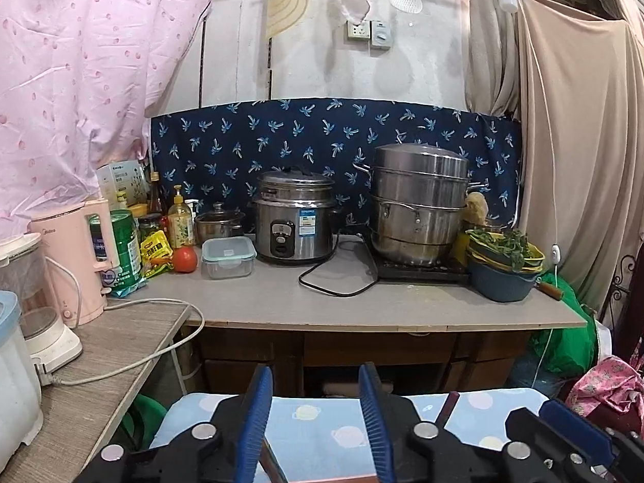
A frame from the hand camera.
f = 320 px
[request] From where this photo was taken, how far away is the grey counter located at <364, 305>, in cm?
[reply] ~71.6 cm
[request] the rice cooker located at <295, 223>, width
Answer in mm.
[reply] ~222 mm
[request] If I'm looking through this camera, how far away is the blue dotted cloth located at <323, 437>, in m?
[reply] ~0.416 m
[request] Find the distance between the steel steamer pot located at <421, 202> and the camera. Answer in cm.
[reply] ~74.5 cm
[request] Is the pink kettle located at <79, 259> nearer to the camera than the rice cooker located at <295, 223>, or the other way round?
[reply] the pink kettle
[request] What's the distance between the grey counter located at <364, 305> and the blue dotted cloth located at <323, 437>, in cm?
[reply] ~36.2 cm
